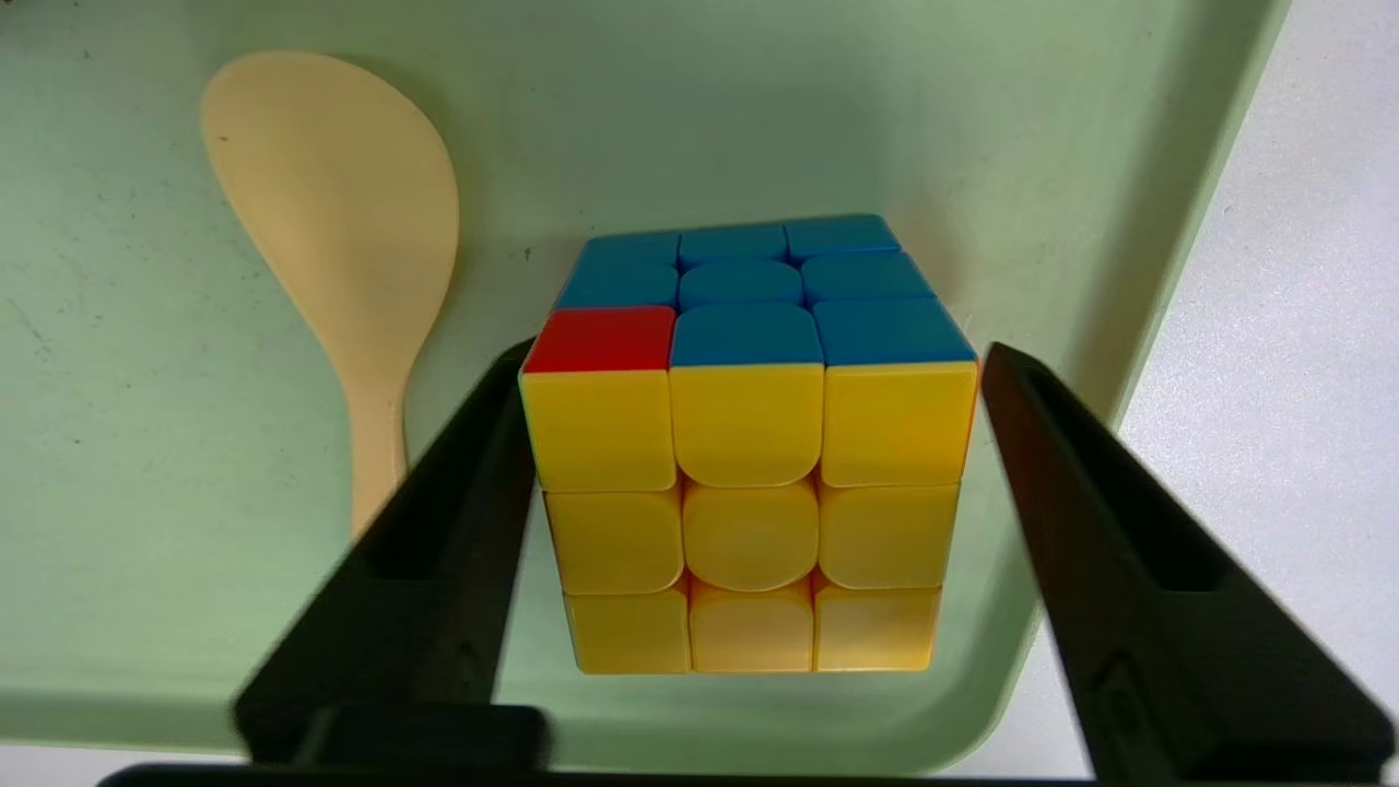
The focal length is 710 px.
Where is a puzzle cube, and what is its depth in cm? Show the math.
Location: (750, 369)
Endpoints: (535, 449), (966, 441)
Apparent span = √((966 - 535)² + (449 - 441)²) = 431 px
Physical span ≈ 5.0 cm
Distance = focal length × physical span / apparent span = 710 × 5.0 / 431 = 8.2 cm
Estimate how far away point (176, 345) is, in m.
0.146
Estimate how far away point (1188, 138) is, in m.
0.117
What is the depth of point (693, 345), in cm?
8.3
